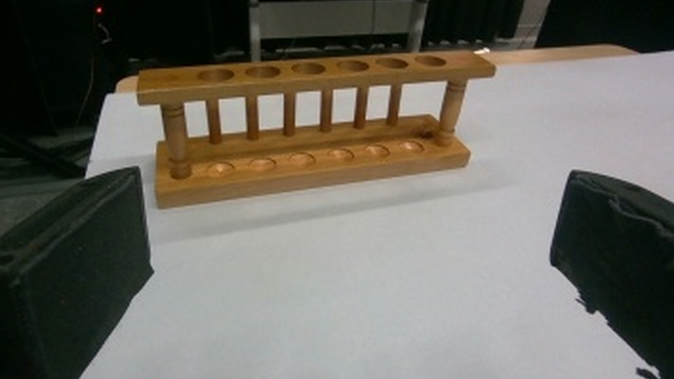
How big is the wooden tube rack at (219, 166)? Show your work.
Real span ≈ 21.5 cm
Edges: (167, 137), (457, 118)
Span in the image = sqrt((457 - 167)^2 + (137 - 118)^2) = 291 px
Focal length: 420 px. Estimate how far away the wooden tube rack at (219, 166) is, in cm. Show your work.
Distance = focal length * real span / span in the image = 420 * 21.5 / 291 = 31.0 cm
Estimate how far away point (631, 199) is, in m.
0.065
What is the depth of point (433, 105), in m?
0.431
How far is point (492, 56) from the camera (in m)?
0.626
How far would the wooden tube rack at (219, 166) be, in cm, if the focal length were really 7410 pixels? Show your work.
Distance = focal length * real span / span in the image = 7410 * 21.5 / 291 = 547.5 cm
